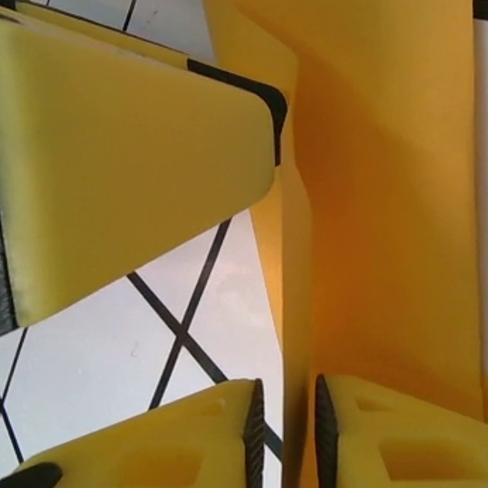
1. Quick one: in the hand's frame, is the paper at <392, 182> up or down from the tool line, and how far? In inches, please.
up by 1.0 inches
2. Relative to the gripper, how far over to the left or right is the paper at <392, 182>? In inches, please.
right by 0.8 inches
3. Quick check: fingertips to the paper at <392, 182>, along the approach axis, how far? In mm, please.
32 millimetres
